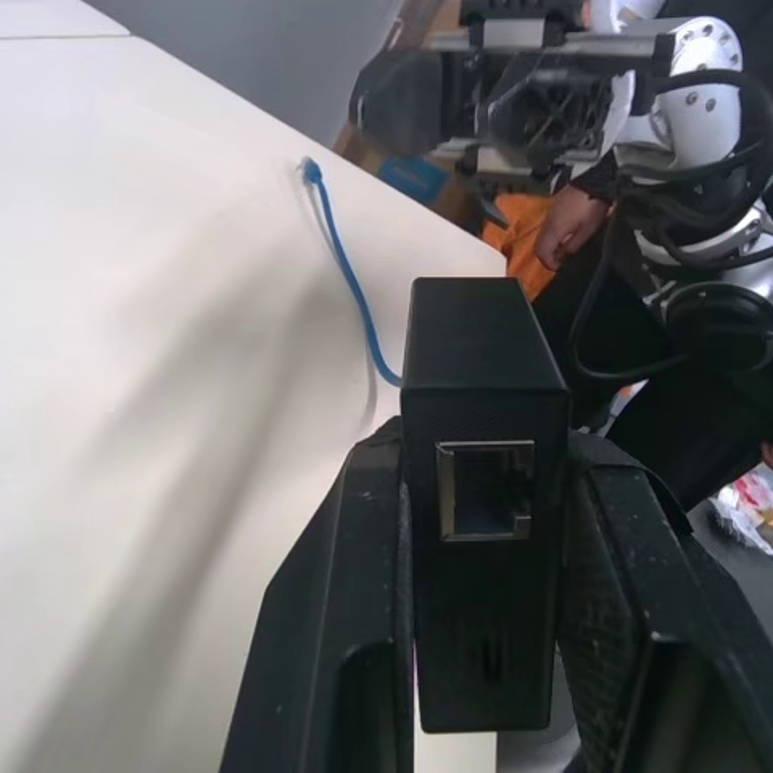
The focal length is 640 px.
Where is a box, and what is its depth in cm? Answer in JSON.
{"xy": [480, 483], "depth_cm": 7.9}
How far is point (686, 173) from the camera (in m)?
0.298
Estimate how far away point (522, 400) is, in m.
0.076
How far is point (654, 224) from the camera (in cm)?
33.8
